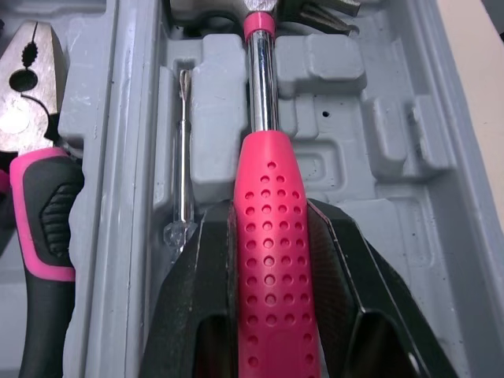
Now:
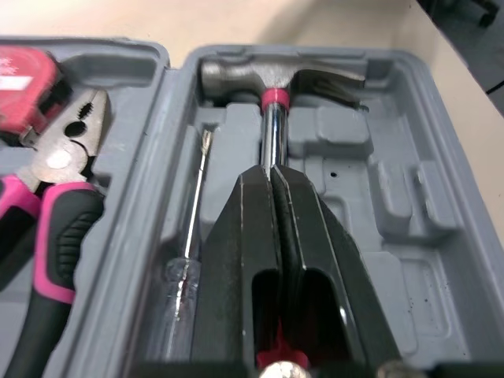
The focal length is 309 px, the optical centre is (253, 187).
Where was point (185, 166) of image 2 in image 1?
[165, 119]
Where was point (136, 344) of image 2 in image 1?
[150, 314]
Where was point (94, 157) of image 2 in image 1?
[57, 115]
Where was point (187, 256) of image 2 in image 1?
[183, 218]
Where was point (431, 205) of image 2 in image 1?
[425, 144]
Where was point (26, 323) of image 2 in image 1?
[31, 305]
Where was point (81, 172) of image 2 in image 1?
[45, 135]
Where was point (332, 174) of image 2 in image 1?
[324, 113]
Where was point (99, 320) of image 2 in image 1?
[108, 298]
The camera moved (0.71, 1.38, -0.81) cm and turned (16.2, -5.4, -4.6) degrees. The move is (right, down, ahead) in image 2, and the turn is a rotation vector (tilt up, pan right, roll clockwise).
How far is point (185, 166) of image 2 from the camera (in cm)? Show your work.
In image 1: (165, 119)
Lens distortion: small
Without the rotation = (165, 119) rotated by (-16.2, 5.4, 4.6) degrees = (200, 203)
Disparity in y = 203 − 166 = 37 px
Pixels from centre = 203 − 187 = 16 px
Depth = (focal length × move down − pixels from centre × move ahead) ÷ disparity = (309 × 1.38 − 16 × (-0.81)) ÷ 37 = (426.42 − (-12.96)) ÷ 37 = 439.38 ÷ 37 = 11.9 cm
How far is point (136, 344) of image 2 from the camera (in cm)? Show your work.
In image 1: (150, 314)
Lens distortion: small
Without the rotation = (150, 314) rotated by (-16.2, 5.4, 4.6) degrees = (152, 417)
Disparity in y = 417 − 344 = 73 px
Pixels from centre = 417 − 187 = 230 px
Depth = (focal length × move down − pixels from centre × move ahead) ÷ disparity = (309 × 1.38 − 230 × (-0.81)) ÷ 73 = (426.42 − (-186.3)) ÷ 73 = 612.72 ÷ 73 = 8.4 cm
